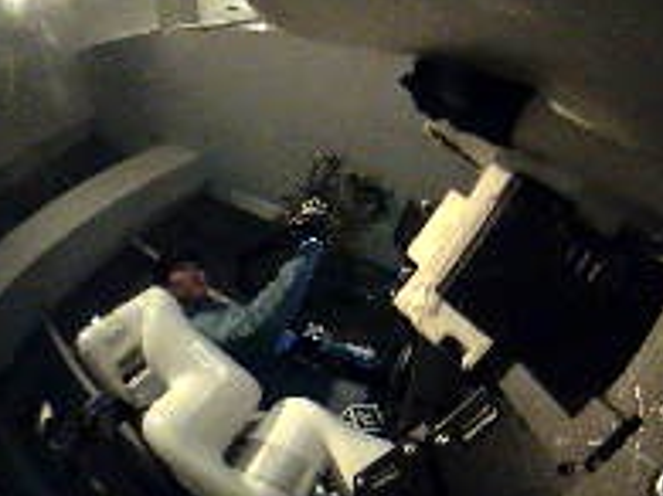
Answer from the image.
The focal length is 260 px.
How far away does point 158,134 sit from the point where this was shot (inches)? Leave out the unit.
113.4
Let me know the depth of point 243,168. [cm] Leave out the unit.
256.3
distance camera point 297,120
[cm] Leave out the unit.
193.7
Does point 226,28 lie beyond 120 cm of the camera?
Yes.
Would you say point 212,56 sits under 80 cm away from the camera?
No.
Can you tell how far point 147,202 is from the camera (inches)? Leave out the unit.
95.2
